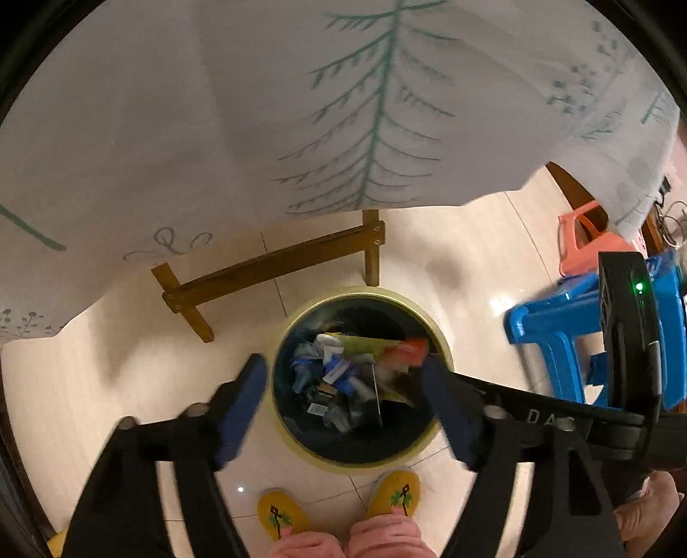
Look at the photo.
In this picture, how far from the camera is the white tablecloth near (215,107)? roughly 4.2 centimeters
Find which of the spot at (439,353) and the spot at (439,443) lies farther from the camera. the spot at (439,443)
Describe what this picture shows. A gripper is held above a round bin of mixed small items on a tiled floor, with a patterned cloth hanging over a wooden-legged table, plastic stools to the right and someone's feet in yellow slippers below.
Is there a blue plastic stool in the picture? Yes, there is a blue plastic stool on the right.
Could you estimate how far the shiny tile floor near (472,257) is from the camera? roughly 64.3 centimeters
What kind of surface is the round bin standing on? A shiny, pale tiled floor.
